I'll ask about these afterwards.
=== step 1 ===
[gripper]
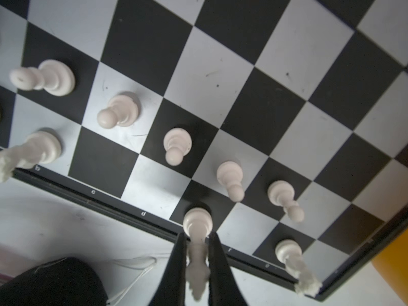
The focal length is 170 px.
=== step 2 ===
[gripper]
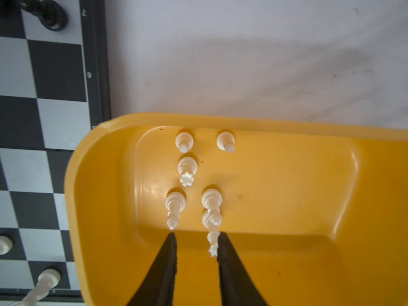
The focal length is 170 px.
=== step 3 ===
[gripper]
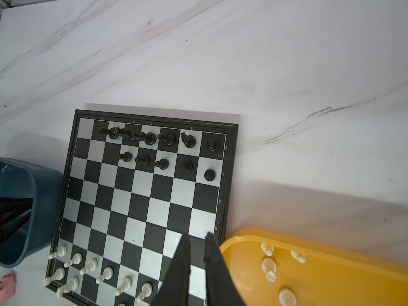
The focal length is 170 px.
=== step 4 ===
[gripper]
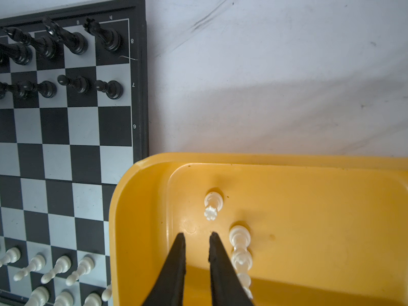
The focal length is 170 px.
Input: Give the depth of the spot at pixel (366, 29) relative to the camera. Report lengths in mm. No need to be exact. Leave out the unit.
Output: 136
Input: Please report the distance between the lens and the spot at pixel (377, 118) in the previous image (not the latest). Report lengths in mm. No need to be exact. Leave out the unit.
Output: 223
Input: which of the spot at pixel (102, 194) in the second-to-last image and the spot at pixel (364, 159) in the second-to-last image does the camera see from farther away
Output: spot at pixel (102, 194) in the second-to-last image
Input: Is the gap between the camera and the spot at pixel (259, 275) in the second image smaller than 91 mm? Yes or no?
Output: no
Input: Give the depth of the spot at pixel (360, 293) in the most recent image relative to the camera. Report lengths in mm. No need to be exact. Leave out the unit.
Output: 160
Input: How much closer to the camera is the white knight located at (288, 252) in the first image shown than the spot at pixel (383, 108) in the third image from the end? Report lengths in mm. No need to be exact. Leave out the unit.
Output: 31
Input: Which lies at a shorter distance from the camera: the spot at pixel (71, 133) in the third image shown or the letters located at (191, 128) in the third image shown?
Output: letters located at (191, 128) in the third image shown
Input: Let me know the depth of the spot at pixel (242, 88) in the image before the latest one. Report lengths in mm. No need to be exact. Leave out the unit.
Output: 266
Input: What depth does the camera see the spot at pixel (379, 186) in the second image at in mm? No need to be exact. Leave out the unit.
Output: 156
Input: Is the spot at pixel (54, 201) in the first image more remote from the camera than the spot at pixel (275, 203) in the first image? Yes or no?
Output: yes
